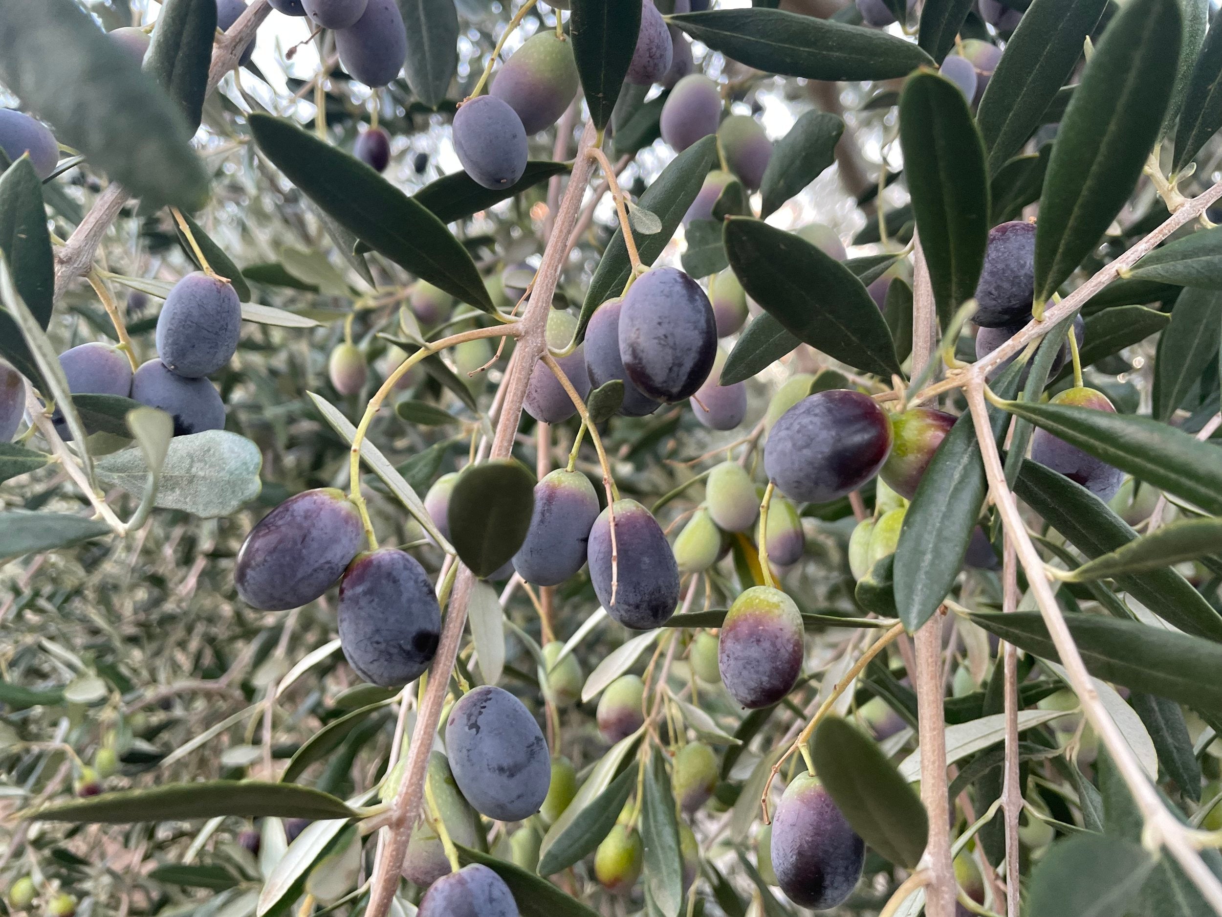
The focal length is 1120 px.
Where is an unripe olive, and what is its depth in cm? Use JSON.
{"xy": [538, 79], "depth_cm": 23.8}
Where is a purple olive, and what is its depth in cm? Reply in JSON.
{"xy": [298, 550], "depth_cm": 17.7}
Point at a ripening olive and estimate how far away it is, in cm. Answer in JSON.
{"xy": [760, 647], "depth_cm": 18.9}
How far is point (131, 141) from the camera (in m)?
0.14
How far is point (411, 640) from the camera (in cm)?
17.5
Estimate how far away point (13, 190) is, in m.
0.18
